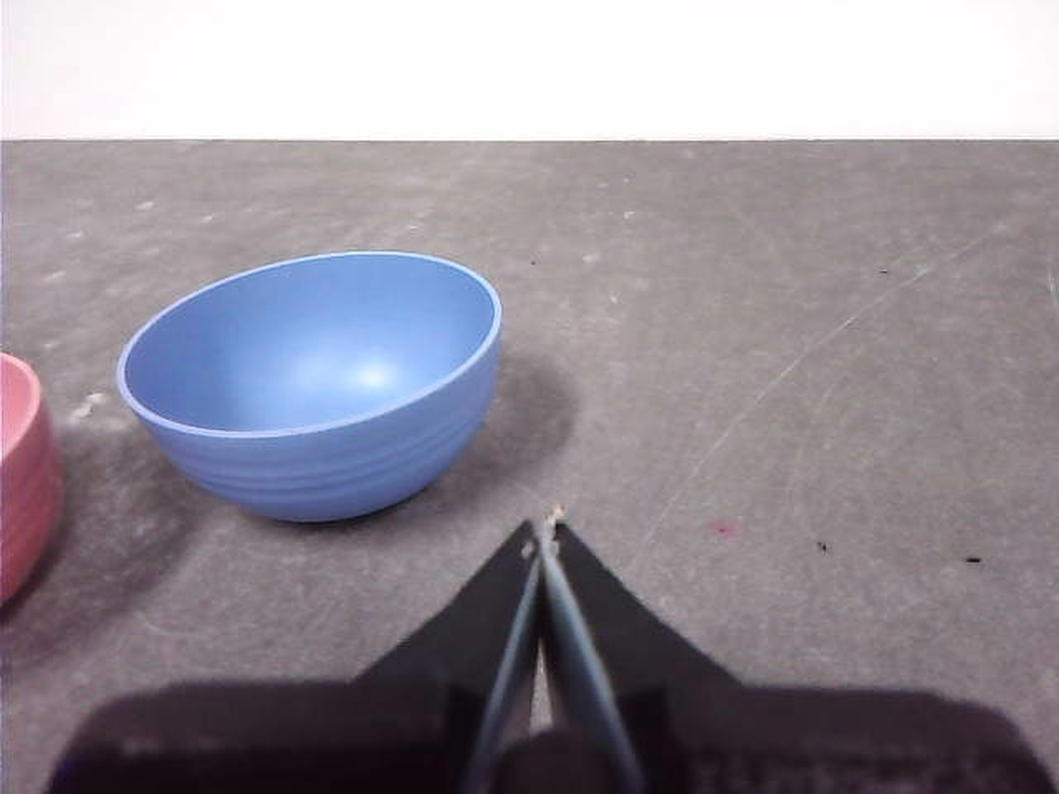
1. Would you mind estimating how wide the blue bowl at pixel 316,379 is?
Approx. 12.6cm
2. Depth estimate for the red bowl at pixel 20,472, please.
Approx. 24.6cm
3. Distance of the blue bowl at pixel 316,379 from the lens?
Approx. 36.5cm
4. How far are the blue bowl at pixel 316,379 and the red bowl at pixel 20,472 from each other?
Approx. 13.8cm
